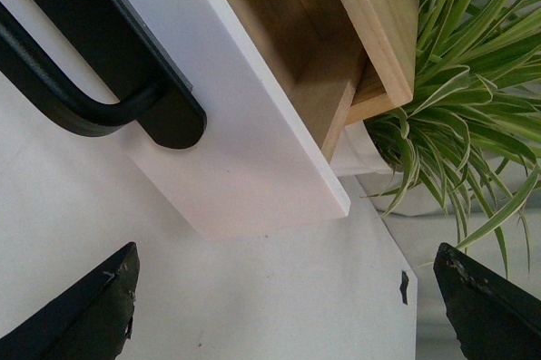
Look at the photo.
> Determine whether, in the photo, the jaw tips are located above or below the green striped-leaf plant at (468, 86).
Below.
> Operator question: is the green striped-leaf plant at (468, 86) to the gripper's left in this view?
No.
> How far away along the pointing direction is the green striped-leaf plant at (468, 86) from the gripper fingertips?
21.0 cm.
